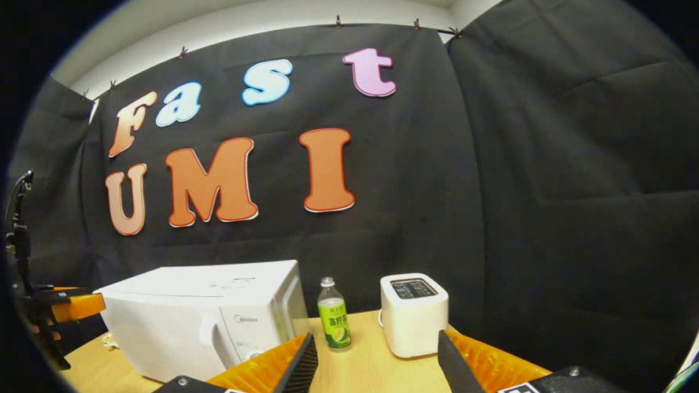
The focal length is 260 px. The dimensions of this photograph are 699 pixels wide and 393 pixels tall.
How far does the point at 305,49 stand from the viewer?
0.918m

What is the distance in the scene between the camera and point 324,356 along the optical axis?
0.462 metres

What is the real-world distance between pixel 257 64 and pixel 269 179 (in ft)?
1.939

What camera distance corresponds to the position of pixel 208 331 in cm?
26.8

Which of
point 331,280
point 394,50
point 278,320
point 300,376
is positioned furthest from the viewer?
point 394,50

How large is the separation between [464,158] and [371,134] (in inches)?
15.37

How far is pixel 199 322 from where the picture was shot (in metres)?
0.287

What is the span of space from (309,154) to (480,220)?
721mm

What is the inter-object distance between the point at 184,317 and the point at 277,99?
0.865 metres

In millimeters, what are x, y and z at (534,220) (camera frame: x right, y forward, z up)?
(606, 662, -74)

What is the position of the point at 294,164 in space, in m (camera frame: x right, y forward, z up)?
(-0.196, 0.868, 0.131)

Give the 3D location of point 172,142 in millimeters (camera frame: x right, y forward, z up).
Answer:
(-712, 813, 266)

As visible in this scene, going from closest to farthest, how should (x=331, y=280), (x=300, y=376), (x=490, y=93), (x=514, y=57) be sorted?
(x=300, y=376) → (x=331, y=280) → (x=514, y=57) → (x=490, y=93)

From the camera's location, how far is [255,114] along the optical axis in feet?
2.831

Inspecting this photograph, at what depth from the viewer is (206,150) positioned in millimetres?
823

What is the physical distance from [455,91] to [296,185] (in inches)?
32.17

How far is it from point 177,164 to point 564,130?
1.330m

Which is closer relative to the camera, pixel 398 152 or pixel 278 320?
pixel 278 320

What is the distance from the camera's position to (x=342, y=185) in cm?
88.2

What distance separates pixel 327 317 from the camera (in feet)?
1.619

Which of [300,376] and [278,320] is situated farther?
[278,320]

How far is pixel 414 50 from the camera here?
1010mm

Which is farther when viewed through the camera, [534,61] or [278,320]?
[534,61]
